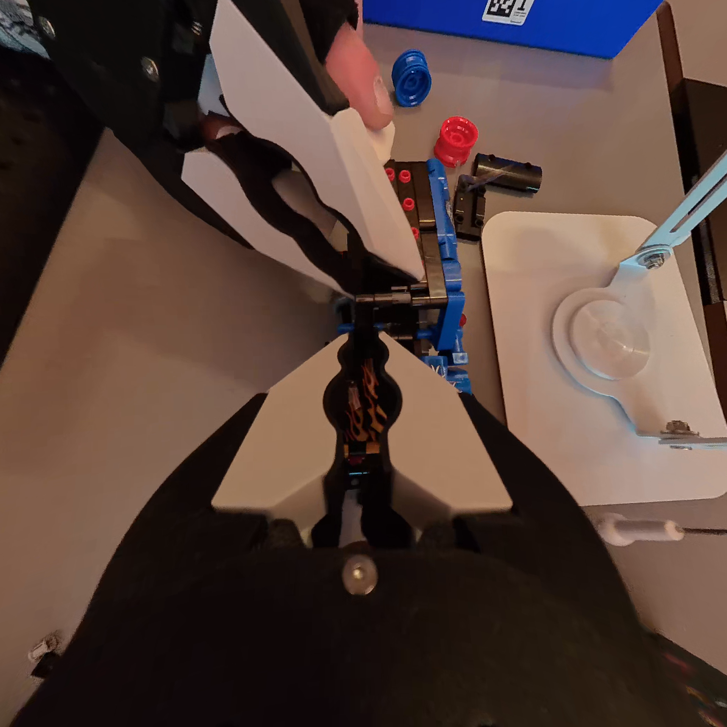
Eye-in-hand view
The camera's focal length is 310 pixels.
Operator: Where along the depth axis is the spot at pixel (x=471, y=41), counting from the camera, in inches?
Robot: 12.0
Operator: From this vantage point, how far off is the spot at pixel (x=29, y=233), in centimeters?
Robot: 20.3
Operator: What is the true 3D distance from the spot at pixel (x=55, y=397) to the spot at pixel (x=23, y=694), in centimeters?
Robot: 15.4
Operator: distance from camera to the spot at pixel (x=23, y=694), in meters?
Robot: 0.156
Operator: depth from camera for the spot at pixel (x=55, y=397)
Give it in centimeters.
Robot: 19.2
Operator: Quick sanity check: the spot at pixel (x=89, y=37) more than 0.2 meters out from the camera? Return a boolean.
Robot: false
